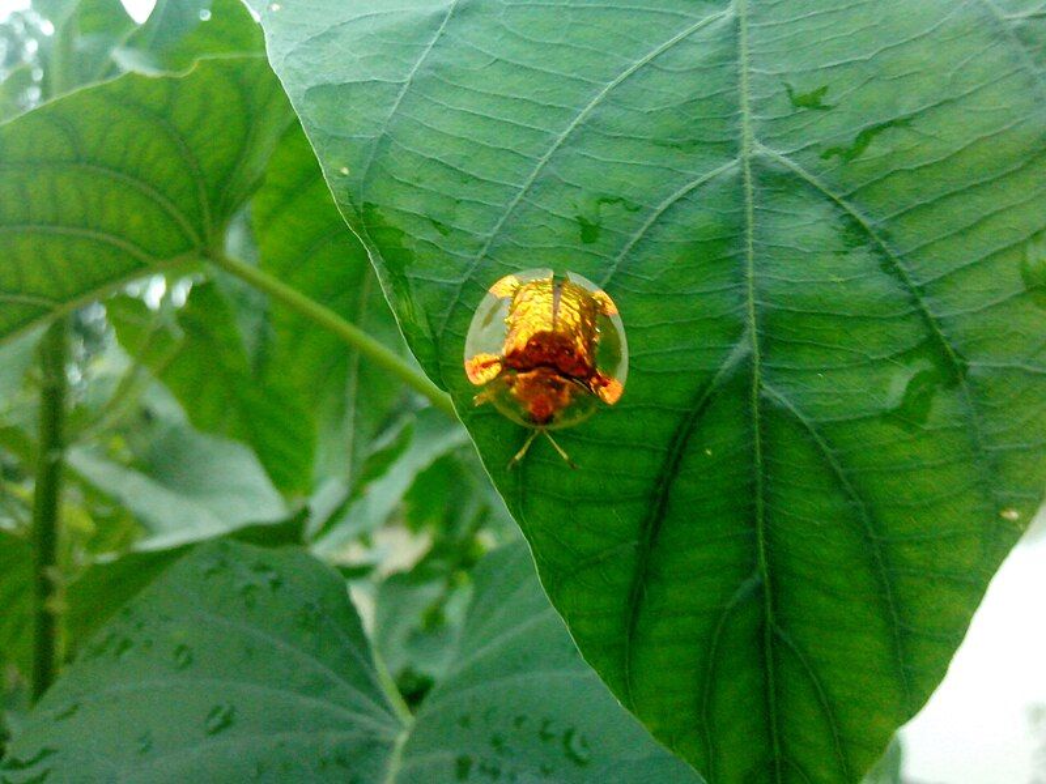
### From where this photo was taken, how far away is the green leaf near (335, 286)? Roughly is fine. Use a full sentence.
In camera coordinates, the green leaf near (335, 286) has a depth of 109 millimetres.

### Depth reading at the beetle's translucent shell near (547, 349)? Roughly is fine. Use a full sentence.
Seen from the camera, the beetle's translucent shell near (547, 349) lies at a depth of 70 millimetres.

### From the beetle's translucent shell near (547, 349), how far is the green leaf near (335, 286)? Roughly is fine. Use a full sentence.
Taking depth into account, the beetle's translucent shell near (547, 349) and the green leaf near (335, 286) are 43 millimetres apart.

